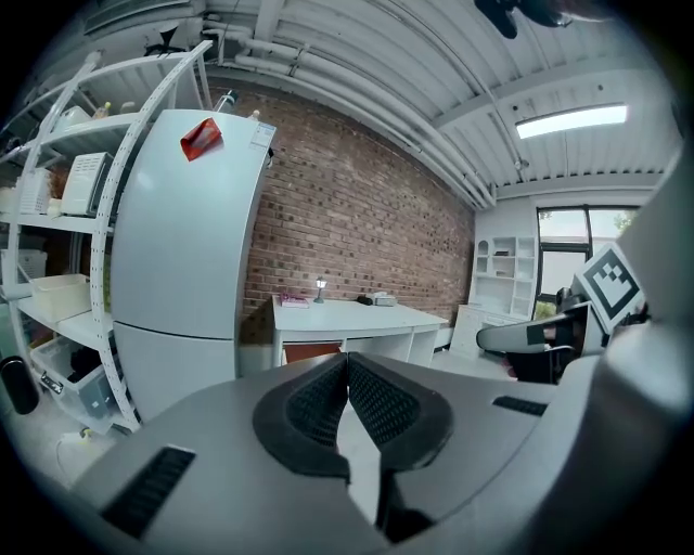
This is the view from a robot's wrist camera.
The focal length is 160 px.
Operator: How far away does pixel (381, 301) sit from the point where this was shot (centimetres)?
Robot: 137
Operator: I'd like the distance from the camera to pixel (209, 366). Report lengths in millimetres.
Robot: 457
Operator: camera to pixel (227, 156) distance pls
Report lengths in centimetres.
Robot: 42
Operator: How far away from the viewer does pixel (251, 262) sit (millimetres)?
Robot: 1023
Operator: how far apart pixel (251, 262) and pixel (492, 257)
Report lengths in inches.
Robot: 130
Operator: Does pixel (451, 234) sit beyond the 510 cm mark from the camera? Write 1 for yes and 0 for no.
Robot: 0
